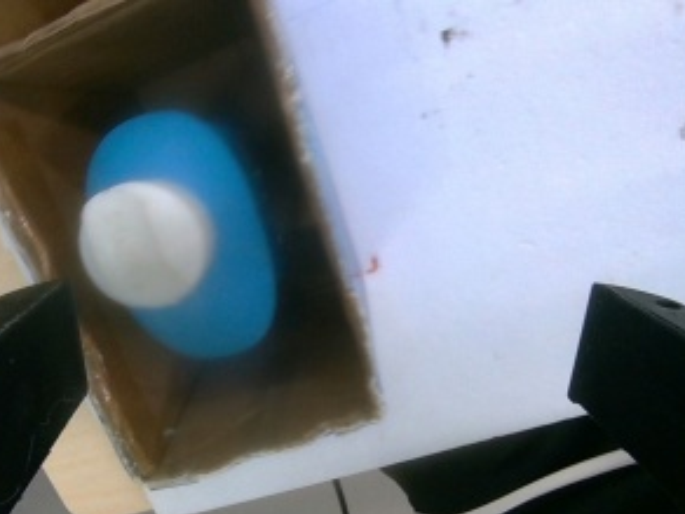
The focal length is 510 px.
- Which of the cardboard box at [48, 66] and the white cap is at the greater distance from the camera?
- the cardboard box
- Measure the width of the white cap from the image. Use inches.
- 1.3 inches
